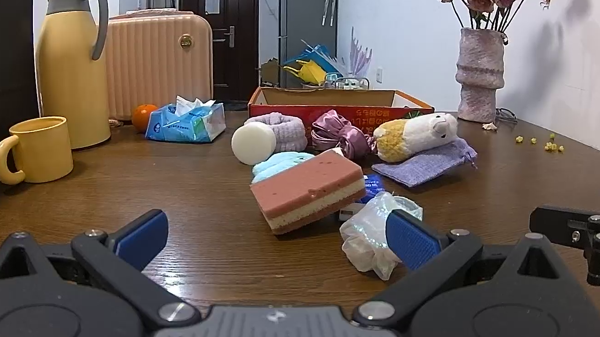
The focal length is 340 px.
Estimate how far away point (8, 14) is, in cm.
39.4
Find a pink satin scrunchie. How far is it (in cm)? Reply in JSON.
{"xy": [331, 131], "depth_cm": 52.8}
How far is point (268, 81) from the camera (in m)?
4.41
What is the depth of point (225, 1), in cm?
471.0
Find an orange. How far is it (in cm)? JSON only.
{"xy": [141, 115], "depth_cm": 64.5}
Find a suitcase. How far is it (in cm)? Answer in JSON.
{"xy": [159, 53], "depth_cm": 68.9}
